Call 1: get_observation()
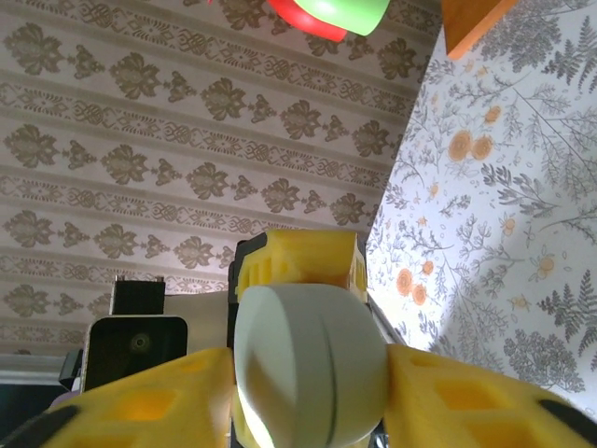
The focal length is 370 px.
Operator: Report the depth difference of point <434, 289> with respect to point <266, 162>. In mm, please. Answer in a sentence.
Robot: Depth difference is -186 millimetres.
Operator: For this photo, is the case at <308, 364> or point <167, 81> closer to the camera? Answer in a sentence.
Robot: The nearer one is the case at <308, 364>.
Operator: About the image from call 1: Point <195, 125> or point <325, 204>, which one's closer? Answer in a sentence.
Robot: It looks like point <195, 125> is nearer.
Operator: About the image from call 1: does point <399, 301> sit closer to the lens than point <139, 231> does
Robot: Yes.
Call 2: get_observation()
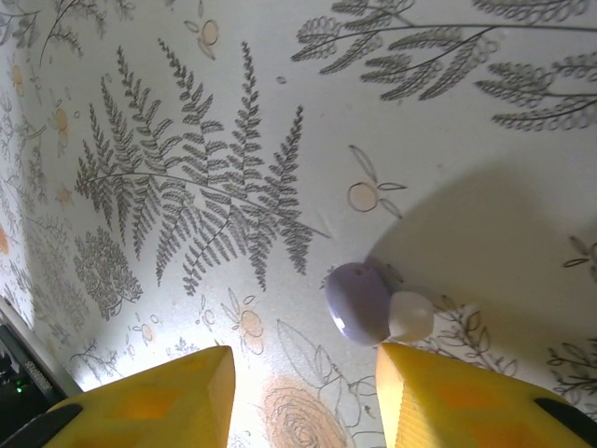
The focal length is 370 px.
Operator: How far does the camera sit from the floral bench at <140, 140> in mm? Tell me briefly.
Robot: 153 millimetres or so.
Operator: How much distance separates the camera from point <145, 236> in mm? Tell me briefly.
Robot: About 167 millimetres.
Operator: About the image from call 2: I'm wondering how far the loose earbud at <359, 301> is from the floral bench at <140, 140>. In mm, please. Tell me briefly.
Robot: roughly 115 millimetres
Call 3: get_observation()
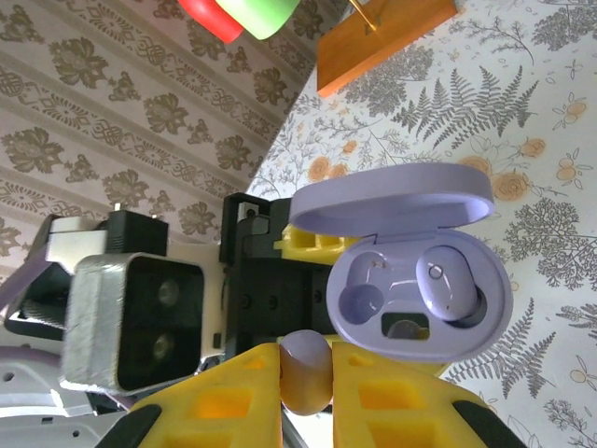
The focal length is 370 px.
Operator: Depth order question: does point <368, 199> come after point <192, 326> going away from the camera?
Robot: No.
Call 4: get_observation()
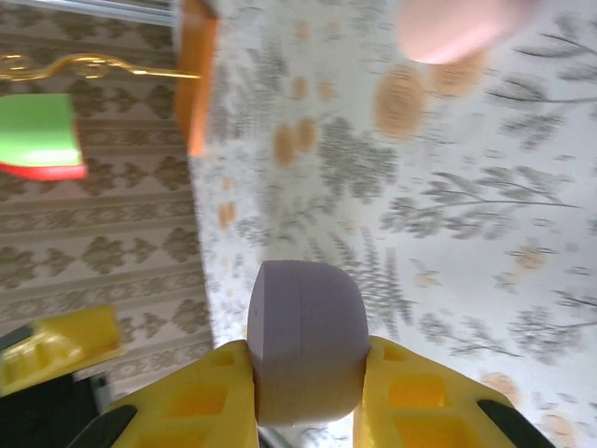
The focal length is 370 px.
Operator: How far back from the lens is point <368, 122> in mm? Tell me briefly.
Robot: Approximately 238 millimetres.
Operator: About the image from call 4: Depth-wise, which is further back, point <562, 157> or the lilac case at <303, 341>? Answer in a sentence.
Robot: It would be point <562, 157>.
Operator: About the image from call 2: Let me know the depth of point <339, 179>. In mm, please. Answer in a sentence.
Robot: That's 99 millimetres.
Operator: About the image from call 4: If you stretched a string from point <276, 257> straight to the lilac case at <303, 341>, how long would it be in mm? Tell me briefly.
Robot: Close to 307 millimetres.
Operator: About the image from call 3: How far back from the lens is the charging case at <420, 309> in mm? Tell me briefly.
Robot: Depth: 110 millimetres.
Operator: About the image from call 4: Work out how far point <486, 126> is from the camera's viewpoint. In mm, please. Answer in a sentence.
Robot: Point <486, 126> sits about 169 millimetres away.
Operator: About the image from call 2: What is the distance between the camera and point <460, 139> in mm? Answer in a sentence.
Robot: Point <460, 139> sits about 79 millimetres away.
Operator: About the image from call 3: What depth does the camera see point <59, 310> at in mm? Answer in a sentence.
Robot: I'd say 178 millimetres.
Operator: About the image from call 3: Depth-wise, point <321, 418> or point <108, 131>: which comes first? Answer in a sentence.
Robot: It looks like point <321, 418> is nearer.
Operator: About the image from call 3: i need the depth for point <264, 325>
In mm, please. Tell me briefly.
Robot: About 165 millimetres from the camera.
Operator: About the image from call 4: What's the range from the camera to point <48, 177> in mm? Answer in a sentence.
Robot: Its depth is about 506 millimetres.
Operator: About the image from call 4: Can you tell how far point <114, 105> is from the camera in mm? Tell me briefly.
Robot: 674 millimetres or so.
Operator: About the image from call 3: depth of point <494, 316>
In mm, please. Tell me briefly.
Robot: Maybe 99 millimetres.
